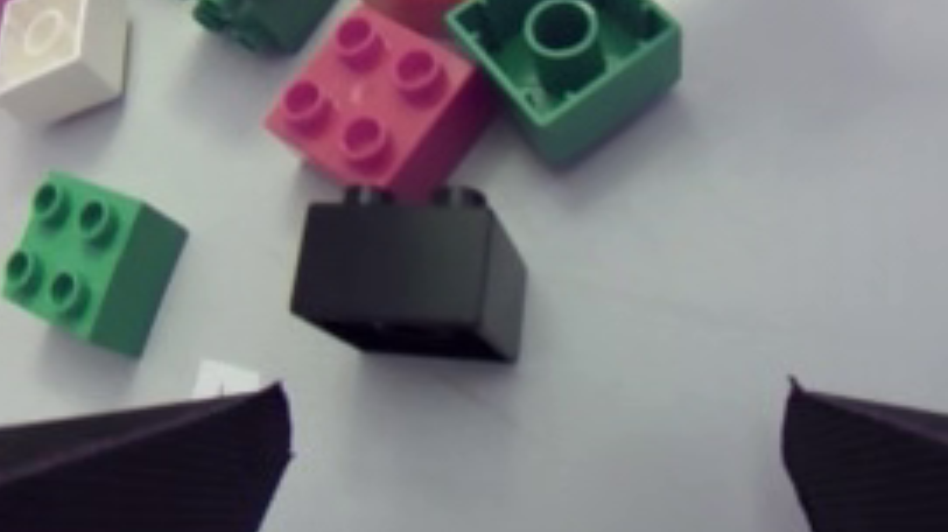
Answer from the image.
### Before I pick it up, is the magenta brick at 383,110 wider than 2.3 centimetres?
[1] No [2] Yes
[2] Yes

### Distance from the green brick at 561,33 to the magenta brick at 383,110?
[1] 7.1 centimetres [2] 1.0 centimetres [3] 1.9 centimetres [4] 3.7 centimetres
[4] 3.7 centimetres

